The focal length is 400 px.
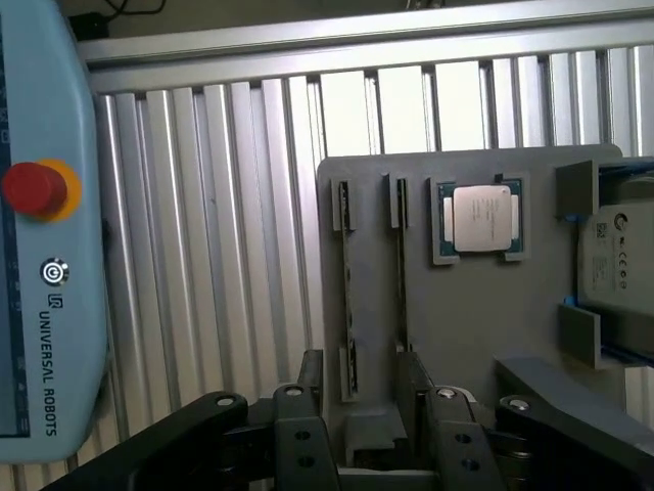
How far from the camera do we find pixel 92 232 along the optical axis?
245 mm

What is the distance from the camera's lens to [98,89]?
0.919ft

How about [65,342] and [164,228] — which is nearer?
[65,342]

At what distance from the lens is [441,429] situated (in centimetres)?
8.7

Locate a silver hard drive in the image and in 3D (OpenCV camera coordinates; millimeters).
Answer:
(617, 256), at (169, 3, 231)

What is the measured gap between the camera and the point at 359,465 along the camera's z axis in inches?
9.25

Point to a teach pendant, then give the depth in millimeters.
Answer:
[45,236], 242 millimeters

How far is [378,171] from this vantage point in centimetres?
27.3

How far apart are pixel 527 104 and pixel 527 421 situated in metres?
0.250

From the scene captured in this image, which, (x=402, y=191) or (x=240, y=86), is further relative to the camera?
(x=240, y=86)

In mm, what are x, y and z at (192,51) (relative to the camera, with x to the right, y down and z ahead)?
(-92, -137, 275)

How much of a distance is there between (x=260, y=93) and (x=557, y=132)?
0.690 feet

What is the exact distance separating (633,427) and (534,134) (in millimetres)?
191

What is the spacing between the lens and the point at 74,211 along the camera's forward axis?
9.48 inches

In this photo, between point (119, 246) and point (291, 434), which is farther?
point (119, 246)

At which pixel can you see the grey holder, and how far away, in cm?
(481, 318), 27.7 cm

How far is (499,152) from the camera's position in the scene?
27.2 cm

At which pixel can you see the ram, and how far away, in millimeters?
(347, 297), 272 millimeters

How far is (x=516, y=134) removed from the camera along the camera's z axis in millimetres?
280

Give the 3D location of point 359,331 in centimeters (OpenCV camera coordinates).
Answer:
(2.3, 5.6, 27.8)

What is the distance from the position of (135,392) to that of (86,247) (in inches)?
4.49

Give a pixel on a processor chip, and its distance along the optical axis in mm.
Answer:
(487, 217), 259 mm
